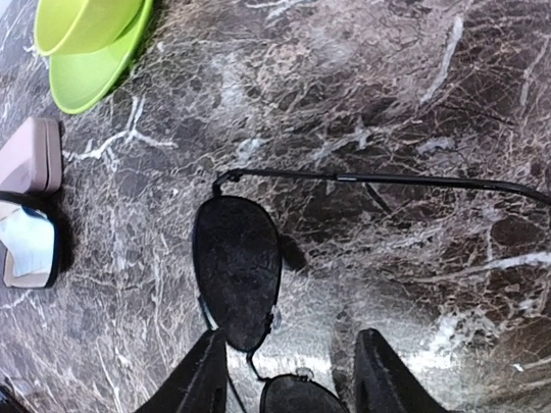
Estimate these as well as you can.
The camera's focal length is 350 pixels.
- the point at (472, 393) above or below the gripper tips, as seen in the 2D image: below
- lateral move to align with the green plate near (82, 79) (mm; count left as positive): 170
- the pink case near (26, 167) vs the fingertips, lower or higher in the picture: higher
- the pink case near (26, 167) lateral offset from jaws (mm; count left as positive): 231
